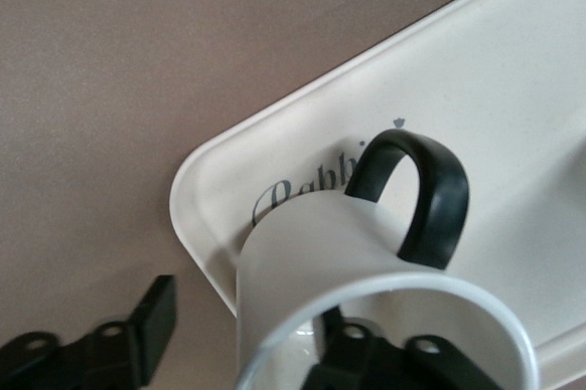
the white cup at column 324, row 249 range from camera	13 cm
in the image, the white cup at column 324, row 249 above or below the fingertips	above
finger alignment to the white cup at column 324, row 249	3 cm to the right, then 4 cm up
